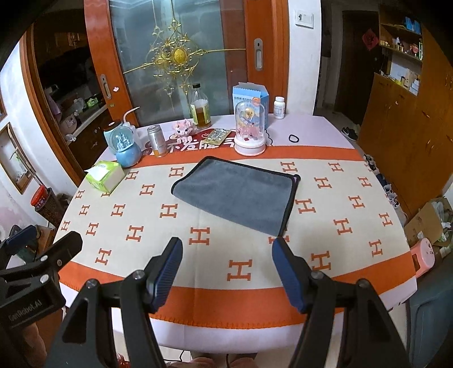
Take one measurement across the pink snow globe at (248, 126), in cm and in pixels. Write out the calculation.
Actual size ~ 8.8 cm
Endpoints: (235, 127), (264, 126)
Apparent size = sqrt((264 - 235)**2 + (127 - 126)**2) = 29 px
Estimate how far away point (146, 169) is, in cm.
55.4
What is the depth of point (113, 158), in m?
0.641
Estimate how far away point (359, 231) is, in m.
0.339
